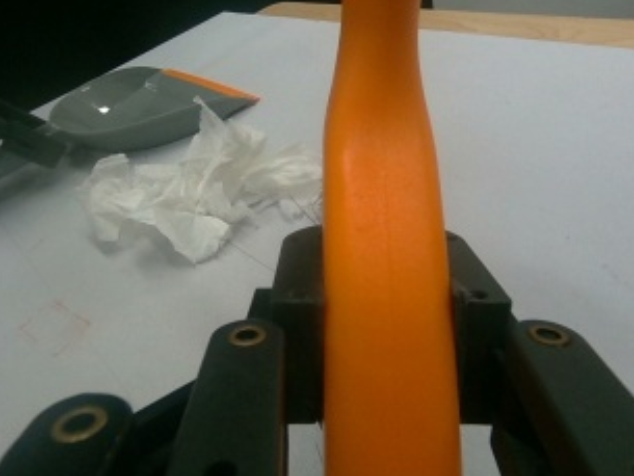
Query: Point to any paper, then give the depth in cm.
Result: [192, 194], 28.3 cm
Query: Could you check which is nearer to the camera, the surface at [36, 127] or the surface at [589, 75]?
Result: The surface at [589, 75].
Query: Camera distance of the surface at [452, 165]?
Result: About 28.5 cm.
